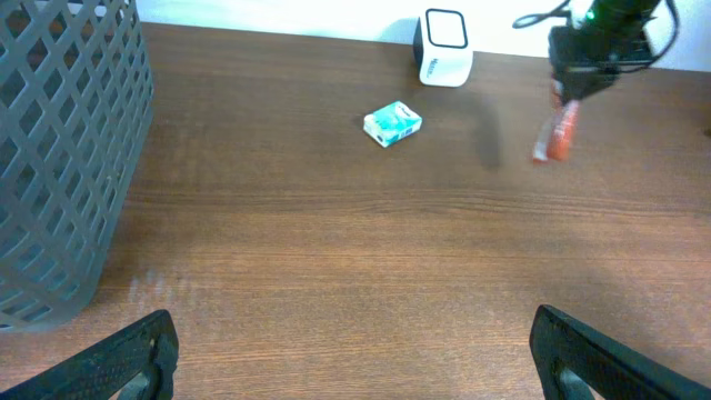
Q1. How far laterally do the gripper fingers have to travel to be aligned with the basket located at column 74, row 70?
A) 21.9 centimeters left B) 21.9 centimeters right
A1. A) 21.9 centimeters left

Q2. Tell me the along-axis distance from the gripper's tips to the basket located at column 74, row 70.
A) 5.7 centimeters B) 11.2 centimeters C) 22.2 centimeters D) 2.9 centimeters
A2. C) 22.2 centimeters

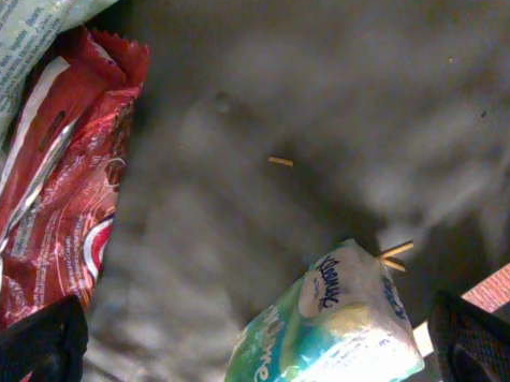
Q3. How far laterally do the gripper fingers have to travel to be aligned with the pale green packet located at column 331, row 335?
A) 2.3 centimeters right B) 2.3 centimeters left
A3. A) 2.3 centimeters right

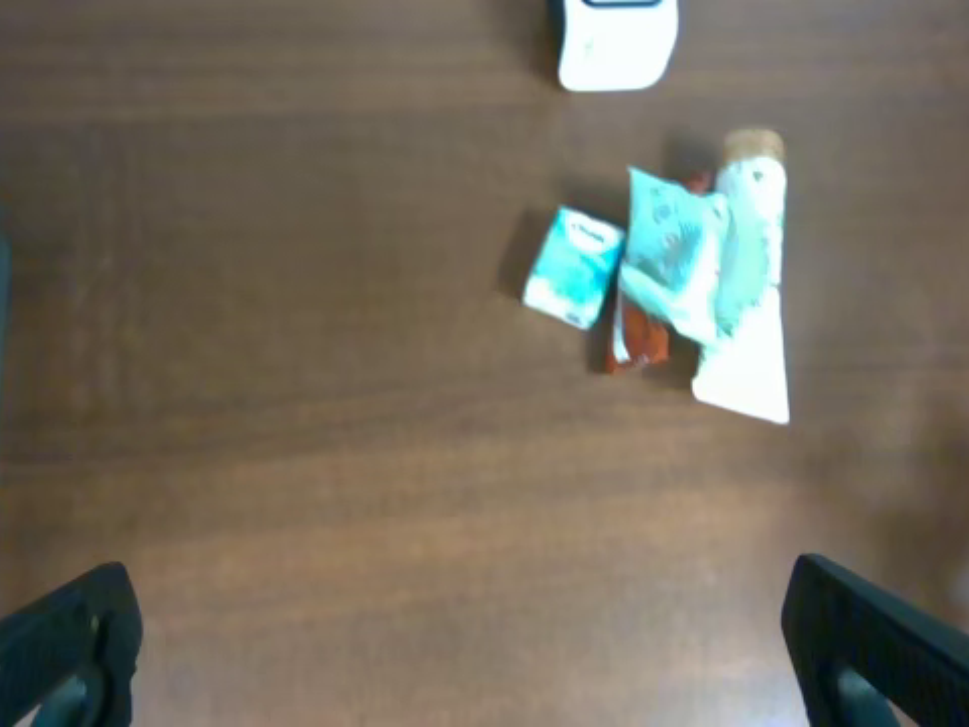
Q4. How far laterally do the gripper fingers have to travel to be aligned with the teal packet located at column 669, row 281?
A) 13.3 centimeters right B) 13.3 centimeters left
A4. A) 13.3 centimeters right

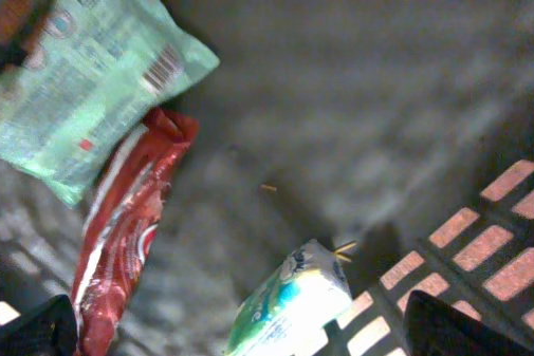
Q5. How far laterally do the gripper fingers have to travel to be aligned with the pale green packet located at column 115, row 61?
A) 6.1 centimeters left B) 6.1 centimeters right
A5. A) 6.1 centimeters left

